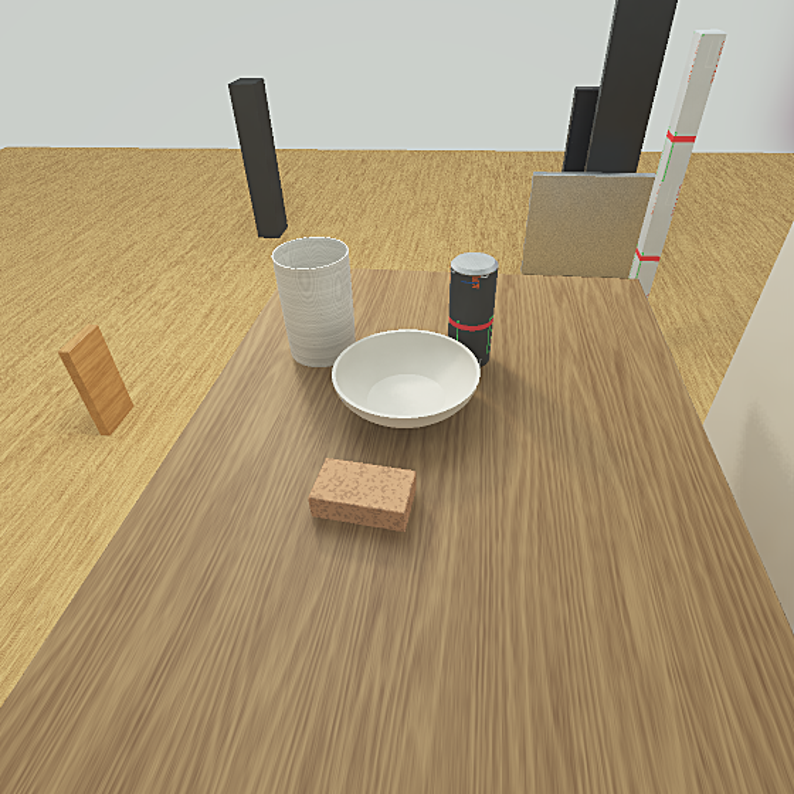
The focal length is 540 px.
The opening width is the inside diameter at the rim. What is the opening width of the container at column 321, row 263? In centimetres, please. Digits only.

8.6

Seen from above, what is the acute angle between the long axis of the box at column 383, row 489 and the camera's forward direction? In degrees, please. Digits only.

76

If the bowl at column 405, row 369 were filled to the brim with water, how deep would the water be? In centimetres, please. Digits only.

4.0

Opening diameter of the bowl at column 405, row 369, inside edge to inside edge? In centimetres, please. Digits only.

15.4

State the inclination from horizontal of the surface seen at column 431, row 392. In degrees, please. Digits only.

0

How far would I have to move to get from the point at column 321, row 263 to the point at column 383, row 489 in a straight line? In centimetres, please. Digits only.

33.2

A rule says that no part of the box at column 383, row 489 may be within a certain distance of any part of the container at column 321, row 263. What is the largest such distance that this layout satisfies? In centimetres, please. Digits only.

18.6

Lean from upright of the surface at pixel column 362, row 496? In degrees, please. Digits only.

90

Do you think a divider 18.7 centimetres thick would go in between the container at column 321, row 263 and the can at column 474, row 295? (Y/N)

N

